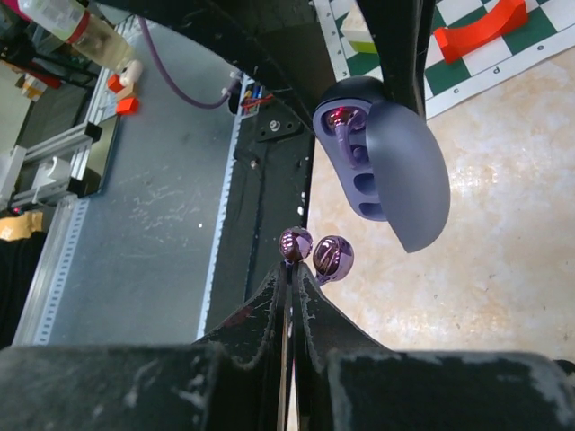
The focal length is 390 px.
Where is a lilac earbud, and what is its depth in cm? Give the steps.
Pixel: (334, 251)
Edges: (328, 236), (338, 279)
Span in the image = sqrt((338 - 328)^2 + (279 - 236)^2) = 44 px
Physical span ≈ 1.7 cm
Distance = focal length * physical span / span in the image = 390 * 1.7 / 44 = 15.1 cm
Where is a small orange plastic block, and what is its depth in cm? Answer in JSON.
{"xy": [126, 105], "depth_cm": 71.0}
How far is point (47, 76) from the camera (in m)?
3.081
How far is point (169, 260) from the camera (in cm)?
51.5
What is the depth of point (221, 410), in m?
0.033
